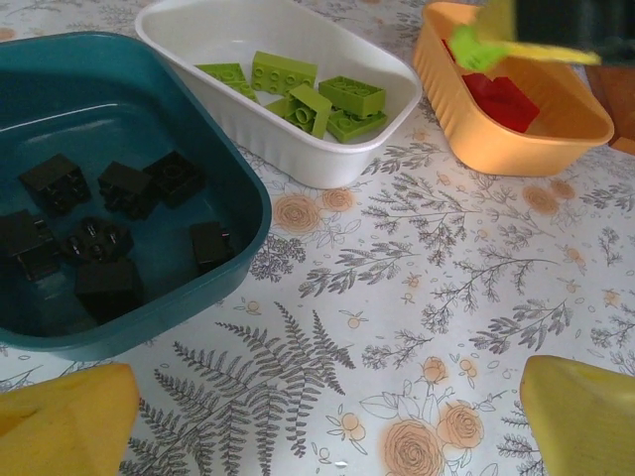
the dark teal plastic tub near (95, 98) side relative to gripper (left/right) = left
Image up/down needed from the gripper axis for the lime green lego near (276, 74) = up
forward TCP travel left to the white rounded-rectangular plastic tub near (192, 32) (cm) = 37.1
axial distance tip to the lime green lego near (276, 74) (cm) = 34.5
the dark teal plastic tub near (95, 98) depth from viewpoint (cm) = 33.2
end effector lateral offset to the white rounded-rectangular plastic tub near (192, 32) (cm; count right as positive) = -13.3
side shift to align with the lime green lego near (276, 74) (cm; use signs: + is right) = -4.7
